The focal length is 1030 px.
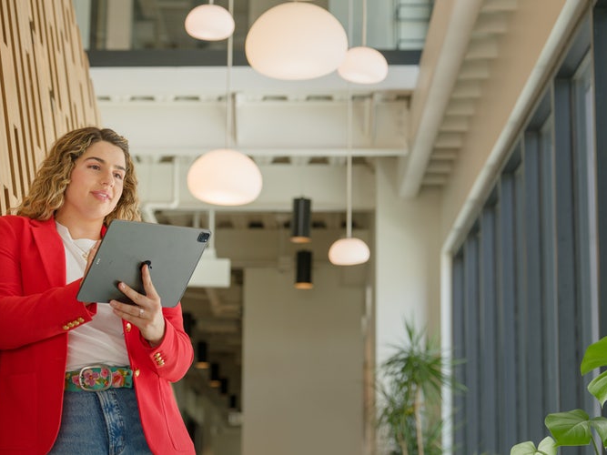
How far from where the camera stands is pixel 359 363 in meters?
13.4

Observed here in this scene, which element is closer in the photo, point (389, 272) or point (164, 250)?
point (164, 250)

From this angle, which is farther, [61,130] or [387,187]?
[387,187]

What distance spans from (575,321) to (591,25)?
1.43 metres

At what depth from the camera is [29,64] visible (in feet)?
11.2

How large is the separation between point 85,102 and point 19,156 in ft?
4.04

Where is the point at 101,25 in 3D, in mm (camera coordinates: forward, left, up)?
(7883, 1544, 1547)

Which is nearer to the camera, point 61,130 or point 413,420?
point 61,130

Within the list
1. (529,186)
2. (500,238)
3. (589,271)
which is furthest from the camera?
(500,238)

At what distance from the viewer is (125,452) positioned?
2184 millimetres

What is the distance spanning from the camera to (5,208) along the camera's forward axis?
288 cm

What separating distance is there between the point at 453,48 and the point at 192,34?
6.33ft

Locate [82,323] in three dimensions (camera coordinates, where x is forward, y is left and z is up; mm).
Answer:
(2147, 460, -200)

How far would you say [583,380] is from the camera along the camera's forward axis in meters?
4.68

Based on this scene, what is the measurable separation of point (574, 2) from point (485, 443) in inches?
176

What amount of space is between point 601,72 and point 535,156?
1.65 m

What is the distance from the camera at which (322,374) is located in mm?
13312

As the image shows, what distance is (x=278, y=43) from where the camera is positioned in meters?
3.78

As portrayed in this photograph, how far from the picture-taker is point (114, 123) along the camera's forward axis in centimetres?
899

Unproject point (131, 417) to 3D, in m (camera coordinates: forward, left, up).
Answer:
(2.21, 0.37, -0.41)

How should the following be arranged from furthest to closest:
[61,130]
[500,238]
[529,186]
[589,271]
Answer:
1. [500,238]
2. [529,186]
3. [589,271]
4. [61,130]

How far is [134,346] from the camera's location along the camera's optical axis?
7.34 feet

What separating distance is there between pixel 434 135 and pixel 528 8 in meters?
2.77
